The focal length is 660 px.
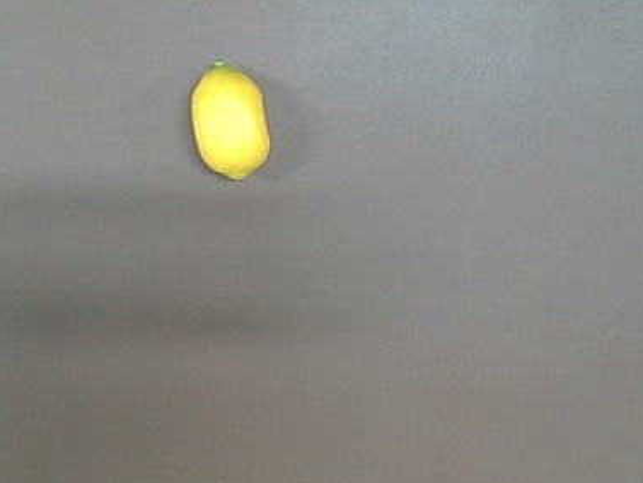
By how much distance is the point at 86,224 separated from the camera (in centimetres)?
58.5

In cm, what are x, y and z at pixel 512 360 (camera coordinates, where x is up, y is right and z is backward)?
(-11.2, 17.8, -61.3)

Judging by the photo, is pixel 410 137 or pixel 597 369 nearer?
pixel 410 137

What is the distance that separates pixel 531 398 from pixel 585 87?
282 mm

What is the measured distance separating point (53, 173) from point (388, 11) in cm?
31.4

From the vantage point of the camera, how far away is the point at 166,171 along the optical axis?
57.6 centimetres

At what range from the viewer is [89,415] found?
0.624 m

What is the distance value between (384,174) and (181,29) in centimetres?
20.6

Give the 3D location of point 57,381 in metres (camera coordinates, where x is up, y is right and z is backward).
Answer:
(-0.135, -0.254, -0.616)

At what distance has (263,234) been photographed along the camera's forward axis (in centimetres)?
58.8

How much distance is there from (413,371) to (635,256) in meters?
0.221

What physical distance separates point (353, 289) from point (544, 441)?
0.242m

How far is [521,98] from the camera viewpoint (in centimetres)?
56.3

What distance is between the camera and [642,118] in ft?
1.860

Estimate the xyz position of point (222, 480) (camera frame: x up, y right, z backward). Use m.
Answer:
(-0.239, -0.099, -0.639)

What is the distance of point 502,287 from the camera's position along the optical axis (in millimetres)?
598

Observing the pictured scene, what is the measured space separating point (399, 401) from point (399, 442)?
0.044 m

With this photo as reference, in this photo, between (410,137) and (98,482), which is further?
(98,482)

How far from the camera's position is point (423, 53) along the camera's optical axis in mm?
556

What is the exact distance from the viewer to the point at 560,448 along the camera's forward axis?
632 mm

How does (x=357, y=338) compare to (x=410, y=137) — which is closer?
(x=410, y=137)
